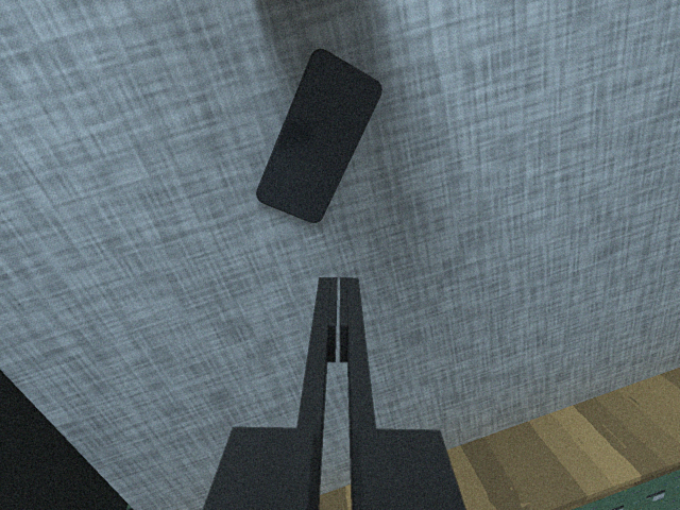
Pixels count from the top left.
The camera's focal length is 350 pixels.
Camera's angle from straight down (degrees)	26 deg
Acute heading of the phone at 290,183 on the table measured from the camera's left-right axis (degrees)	64 deg
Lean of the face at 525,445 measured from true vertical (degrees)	0 deg
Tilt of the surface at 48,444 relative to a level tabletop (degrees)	90 deg
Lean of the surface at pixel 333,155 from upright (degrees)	90 deg
